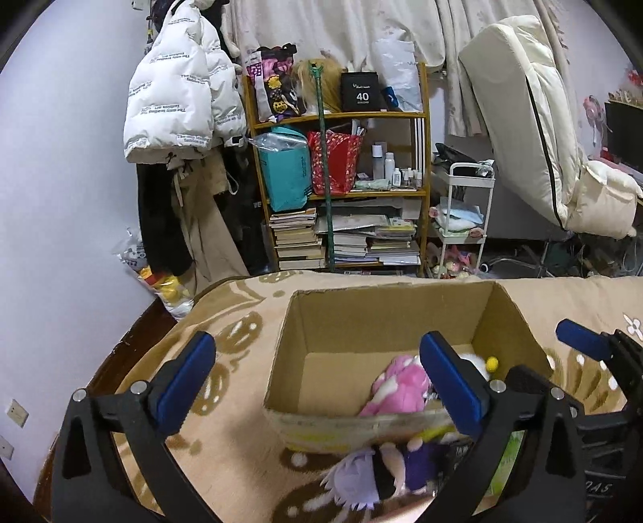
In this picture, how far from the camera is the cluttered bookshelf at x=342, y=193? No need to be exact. 958 mm
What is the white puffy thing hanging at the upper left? It is a white puffer jacket with rows of dark printed text.
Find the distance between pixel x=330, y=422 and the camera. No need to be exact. 145 mm
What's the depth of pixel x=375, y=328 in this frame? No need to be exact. 286 mm
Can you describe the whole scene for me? This is a cluttered bedroom with an open cardboard box and some soft toys on a patterned tan blanket. Behind it are a full set of shelves, a small white cart, hanging clothes and a large cream cushioned item. Black gripper parts with blue pads reach in from the sides.
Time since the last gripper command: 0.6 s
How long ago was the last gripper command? The last gripper command was 0.6 s ago.
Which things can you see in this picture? I can see a cardboard box, soft toys, a patterned blanket, shelves with papers and bottles, a white cart, hanging clothes, curtains, wall switches or sockets and black gripper parts with blue pads.
